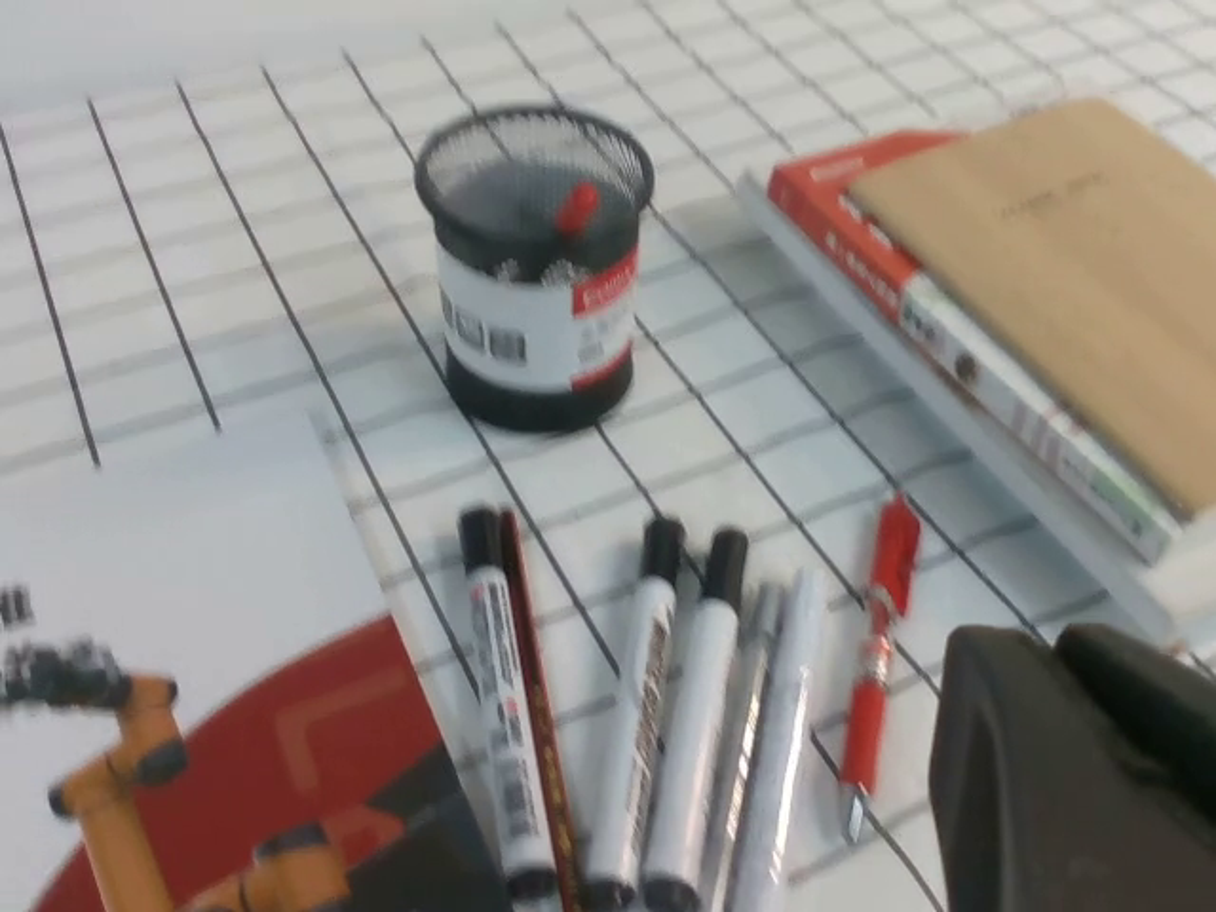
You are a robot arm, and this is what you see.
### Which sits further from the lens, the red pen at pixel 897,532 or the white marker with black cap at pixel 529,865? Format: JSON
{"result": "red pen"}

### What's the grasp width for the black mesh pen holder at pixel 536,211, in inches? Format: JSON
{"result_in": 3.0}

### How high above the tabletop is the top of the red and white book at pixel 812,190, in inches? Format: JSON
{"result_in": 2.0}

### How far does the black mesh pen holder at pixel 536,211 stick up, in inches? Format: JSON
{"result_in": 4.6}

